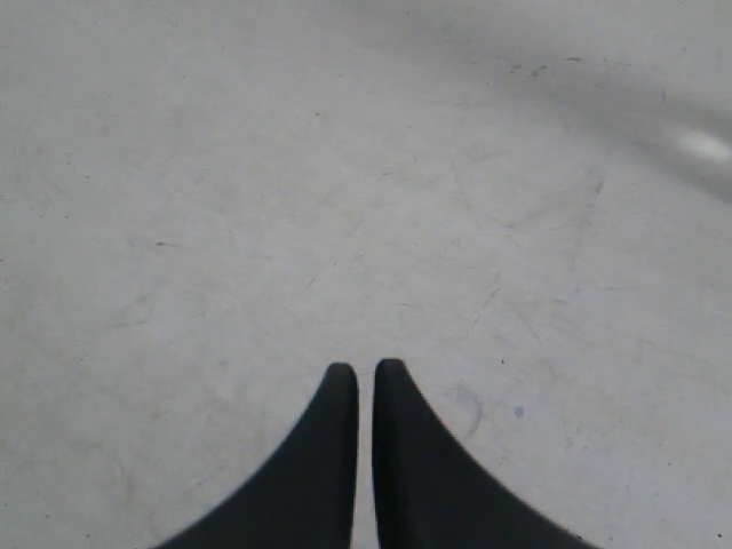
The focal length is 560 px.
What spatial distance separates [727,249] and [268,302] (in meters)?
0.248

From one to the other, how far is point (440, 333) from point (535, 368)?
0.162ft

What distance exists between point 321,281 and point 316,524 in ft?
0.843

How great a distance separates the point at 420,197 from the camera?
1.124ft

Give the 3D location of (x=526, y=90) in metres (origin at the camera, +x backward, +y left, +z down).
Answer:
(-0.378, -0.108, -0.107)

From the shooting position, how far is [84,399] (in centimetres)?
30.0

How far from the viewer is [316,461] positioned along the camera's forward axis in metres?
0.079

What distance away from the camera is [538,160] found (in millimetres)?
346

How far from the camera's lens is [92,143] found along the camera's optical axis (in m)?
0.402

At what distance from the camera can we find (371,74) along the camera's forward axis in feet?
1.329

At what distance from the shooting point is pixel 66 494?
275 millimetres

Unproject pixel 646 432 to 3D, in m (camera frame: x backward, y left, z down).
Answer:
(-0.257, -0.128, 0.082)

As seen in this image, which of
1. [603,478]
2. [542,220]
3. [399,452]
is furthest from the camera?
[542,220]

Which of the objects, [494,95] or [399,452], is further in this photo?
[494,95]

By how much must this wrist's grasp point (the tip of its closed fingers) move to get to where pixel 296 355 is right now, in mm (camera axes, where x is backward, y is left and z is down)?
(-178, 35, 23)

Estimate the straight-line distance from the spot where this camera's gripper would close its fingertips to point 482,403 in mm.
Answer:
169

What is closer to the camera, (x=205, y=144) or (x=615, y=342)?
(x=615, y=342)

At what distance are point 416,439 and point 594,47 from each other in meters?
0.381

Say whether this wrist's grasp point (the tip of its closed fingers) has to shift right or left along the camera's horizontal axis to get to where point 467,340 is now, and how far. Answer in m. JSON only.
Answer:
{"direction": "right", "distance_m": 0.054}

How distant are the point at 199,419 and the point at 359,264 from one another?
0.385 feet

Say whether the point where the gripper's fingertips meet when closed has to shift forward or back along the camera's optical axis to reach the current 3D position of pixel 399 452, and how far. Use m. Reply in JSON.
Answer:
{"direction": "back", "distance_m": 0.039}

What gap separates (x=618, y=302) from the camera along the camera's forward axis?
11.48 inches

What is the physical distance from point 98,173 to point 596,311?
0.325m

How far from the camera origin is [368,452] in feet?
0.335

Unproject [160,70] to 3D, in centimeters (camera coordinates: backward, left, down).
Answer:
(-43.6, 15.6, -13.9)

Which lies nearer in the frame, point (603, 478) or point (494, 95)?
point (603, 478)

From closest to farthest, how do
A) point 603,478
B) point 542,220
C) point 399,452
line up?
point 399,452, point 603,478, point 542,220
